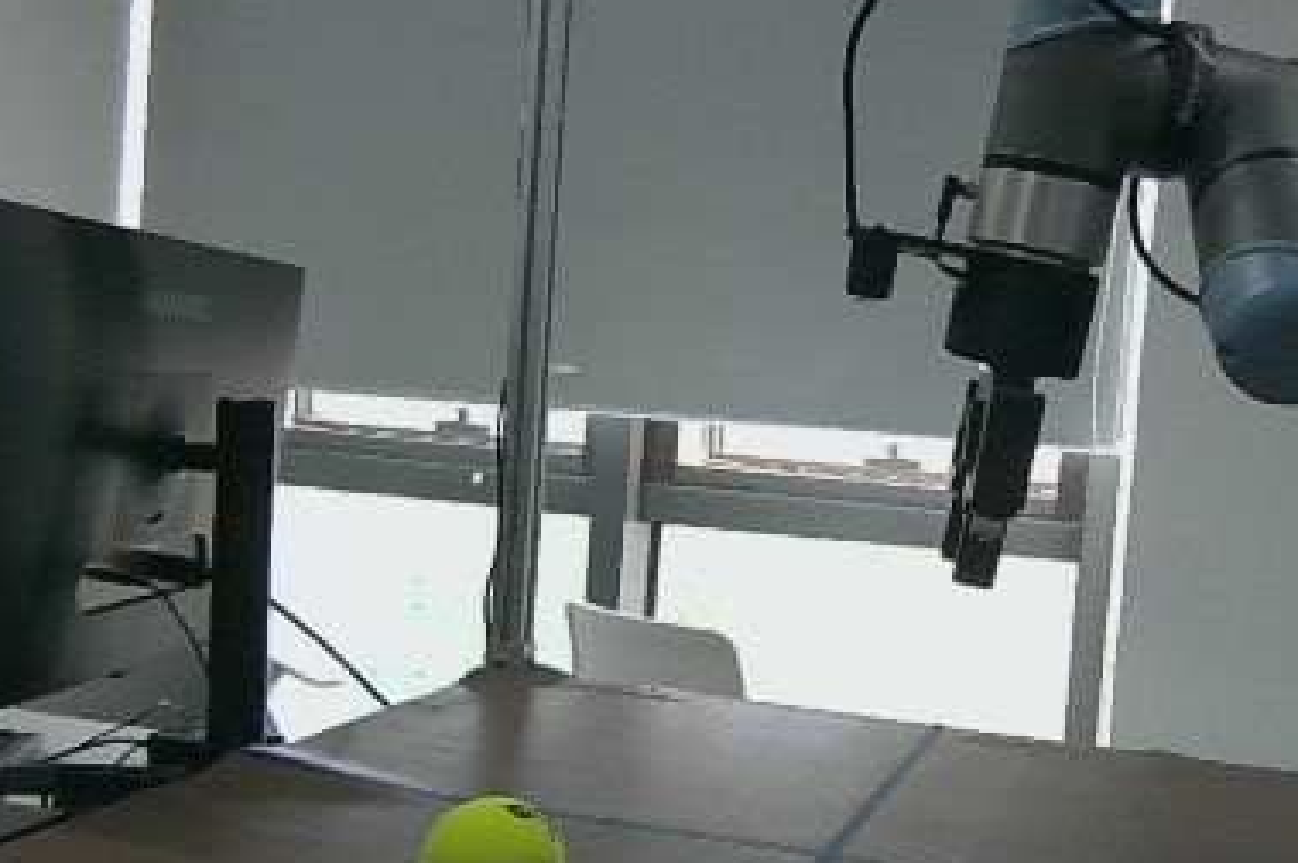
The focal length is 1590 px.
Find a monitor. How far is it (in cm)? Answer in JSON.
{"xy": [94, 398], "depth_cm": 106.6}
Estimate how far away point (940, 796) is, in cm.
109.0
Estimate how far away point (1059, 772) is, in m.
1.189
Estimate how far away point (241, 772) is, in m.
0.999
